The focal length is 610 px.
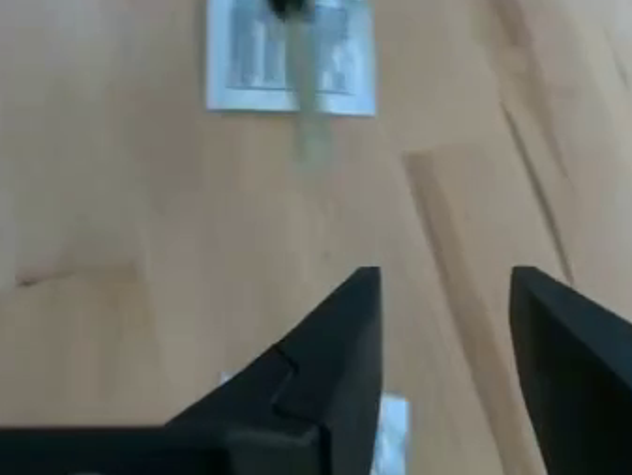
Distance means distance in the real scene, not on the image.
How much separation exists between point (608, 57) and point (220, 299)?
171 millimetres

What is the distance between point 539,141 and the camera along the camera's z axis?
0.212 metres

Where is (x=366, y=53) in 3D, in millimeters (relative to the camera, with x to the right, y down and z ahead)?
(18, -65, 212)

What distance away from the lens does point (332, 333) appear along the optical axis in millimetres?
80

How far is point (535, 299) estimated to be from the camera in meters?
0.089

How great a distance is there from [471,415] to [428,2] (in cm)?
14.6

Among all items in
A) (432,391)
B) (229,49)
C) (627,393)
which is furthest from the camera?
(229,49)

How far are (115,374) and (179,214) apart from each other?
48 mm

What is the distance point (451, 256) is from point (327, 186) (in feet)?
0.152

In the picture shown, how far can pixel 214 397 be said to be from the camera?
0.066 m

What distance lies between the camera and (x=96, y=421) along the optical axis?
0.178m

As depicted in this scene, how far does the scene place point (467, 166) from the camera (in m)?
0.207

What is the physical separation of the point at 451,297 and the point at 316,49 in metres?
0.096

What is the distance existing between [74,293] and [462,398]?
0.118 metres

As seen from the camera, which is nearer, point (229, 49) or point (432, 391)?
point (432, 391)

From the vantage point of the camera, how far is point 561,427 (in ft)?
0.269

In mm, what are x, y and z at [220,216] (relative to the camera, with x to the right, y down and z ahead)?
(-29, -7, 194)

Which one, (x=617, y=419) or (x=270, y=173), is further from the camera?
(x=270, y=173)

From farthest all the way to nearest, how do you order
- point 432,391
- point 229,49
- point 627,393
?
point 229,49
point 432,391
point 627,393

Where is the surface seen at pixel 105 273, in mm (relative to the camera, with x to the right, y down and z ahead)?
(-60, 10, 188)

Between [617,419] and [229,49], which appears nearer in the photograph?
[617,419]

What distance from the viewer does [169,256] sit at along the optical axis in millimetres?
190

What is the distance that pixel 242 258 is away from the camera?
0.630ft
